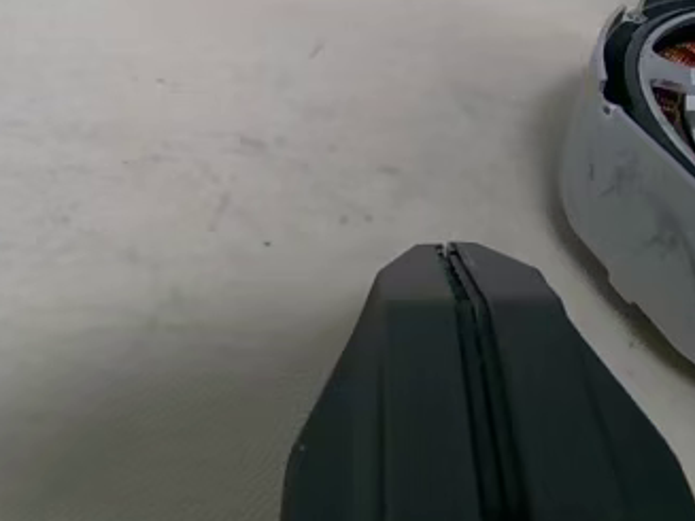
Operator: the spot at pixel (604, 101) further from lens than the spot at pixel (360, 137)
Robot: No.
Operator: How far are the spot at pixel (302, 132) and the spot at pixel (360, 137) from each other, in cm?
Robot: 1.0
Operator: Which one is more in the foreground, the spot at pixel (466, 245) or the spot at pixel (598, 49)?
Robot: spot at pixel (466, 245)
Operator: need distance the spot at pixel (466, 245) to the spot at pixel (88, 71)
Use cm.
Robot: 8.4
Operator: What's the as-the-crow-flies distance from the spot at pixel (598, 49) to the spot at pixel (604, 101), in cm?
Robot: 1.5
